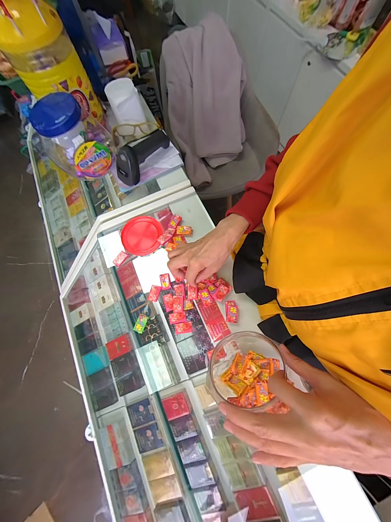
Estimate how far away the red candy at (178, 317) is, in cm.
40.6
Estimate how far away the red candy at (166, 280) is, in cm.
42.8
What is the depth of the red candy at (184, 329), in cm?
39.9
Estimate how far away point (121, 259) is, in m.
0.441
